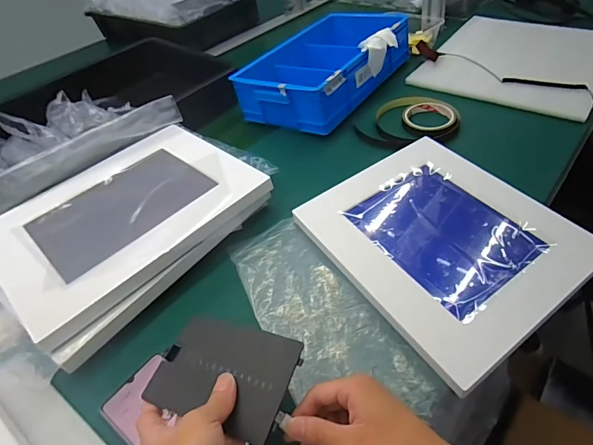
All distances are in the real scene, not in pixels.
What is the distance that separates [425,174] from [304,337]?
0.901ft

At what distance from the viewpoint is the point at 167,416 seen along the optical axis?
0.34 meters

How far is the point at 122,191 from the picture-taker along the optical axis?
58.0 centimetres

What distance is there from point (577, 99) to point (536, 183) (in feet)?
0.71

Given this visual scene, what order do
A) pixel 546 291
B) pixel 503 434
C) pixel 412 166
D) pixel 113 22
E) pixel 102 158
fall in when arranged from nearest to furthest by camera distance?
1. pixel 546 291
2. pixel 412 166
3. pixel 102 158
4. pixel 503 434
5. pixel 113 22

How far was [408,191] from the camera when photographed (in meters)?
0.52

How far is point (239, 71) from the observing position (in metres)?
0.71

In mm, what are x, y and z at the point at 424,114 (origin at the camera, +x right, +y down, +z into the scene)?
(229, -191, 668)

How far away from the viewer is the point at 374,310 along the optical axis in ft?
1.42

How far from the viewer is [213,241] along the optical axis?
51.4cm

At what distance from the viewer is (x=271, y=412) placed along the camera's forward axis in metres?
0.32

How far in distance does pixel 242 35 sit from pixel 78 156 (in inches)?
24.41

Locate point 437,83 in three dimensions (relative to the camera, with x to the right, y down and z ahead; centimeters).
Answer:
(28.4, -27.7, 74.5)

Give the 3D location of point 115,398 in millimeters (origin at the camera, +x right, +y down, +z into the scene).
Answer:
(-172, 171, 412)

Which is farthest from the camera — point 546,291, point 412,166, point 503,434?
point 503,434

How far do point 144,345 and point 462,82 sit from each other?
68.5cm

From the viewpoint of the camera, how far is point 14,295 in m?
0.46

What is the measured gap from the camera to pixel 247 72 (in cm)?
72.0

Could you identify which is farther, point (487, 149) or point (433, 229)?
point (487, 149)

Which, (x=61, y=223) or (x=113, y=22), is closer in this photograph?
(x=61, y=223)

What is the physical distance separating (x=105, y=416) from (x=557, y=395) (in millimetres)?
881

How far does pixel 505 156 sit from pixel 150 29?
3.070 ft

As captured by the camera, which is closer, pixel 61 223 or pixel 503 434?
pixel 61 223
